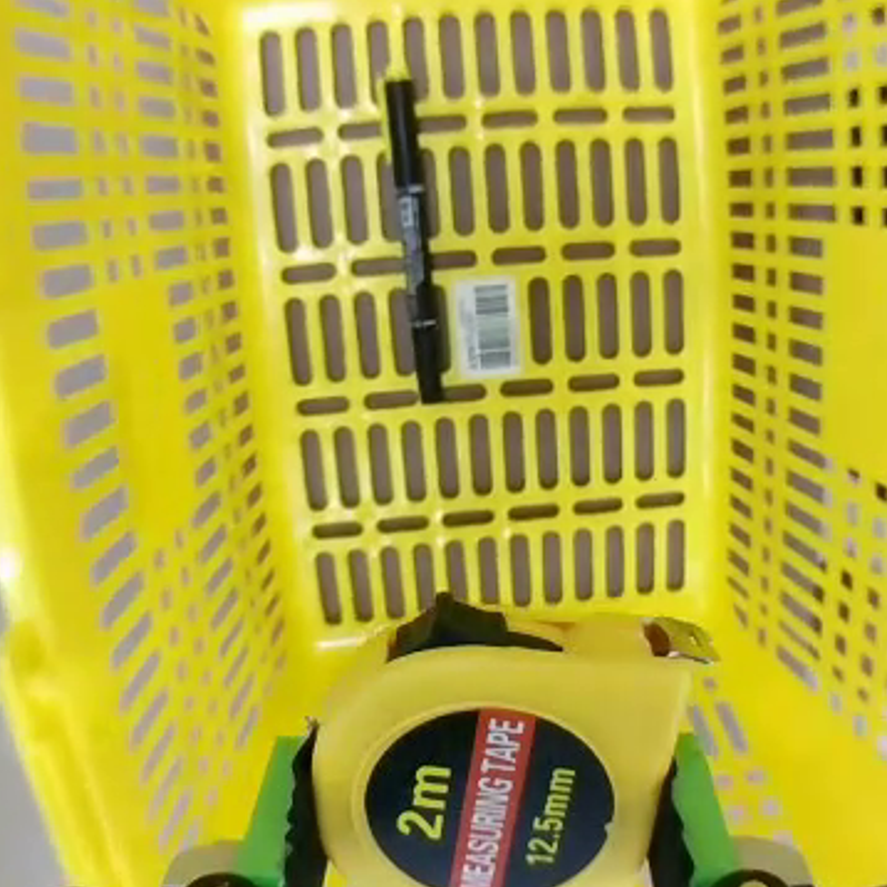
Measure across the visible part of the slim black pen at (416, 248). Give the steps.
Actual span ≈ 12.6 cm
Edge pixels: (397, 79), (434, 401)
Span in pixels = √((434 − 397)² + (401 − 79)²) = 324 px
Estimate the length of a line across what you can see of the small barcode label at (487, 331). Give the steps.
Actual span ≈ 3.7 cm
Edge pixels: (484, 280), (490, 374)
Span in pixels = √((490 − 484)² + (374 − 280)²) = 94 px
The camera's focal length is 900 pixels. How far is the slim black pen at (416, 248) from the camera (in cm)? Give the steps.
Depth = focal length × actual span ÷ span in pixels = 900 × 12.6 ÷ 324 = 35.0 cm
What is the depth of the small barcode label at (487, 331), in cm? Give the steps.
Depth = focal length × actual span ÷ span in pixels = 900 × 3.7 ÷ 94 = 35.4 cm
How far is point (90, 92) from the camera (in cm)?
20.5
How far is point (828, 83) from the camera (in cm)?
24.6
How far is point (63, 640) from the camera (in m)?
0.190
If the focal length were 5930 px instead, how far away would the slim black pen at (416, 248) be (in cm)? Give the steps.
Depth = focal length × actual span ÷ span in pixels = 5930 × 12.6 ÷ 324 = 230.6 cm
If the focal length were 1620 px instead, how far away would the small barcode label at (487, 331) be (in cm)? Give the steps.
Depth = focal length × actual span ÷ span in pixels = 1620 × 3.7 ÷ 94 = 63.8 cm
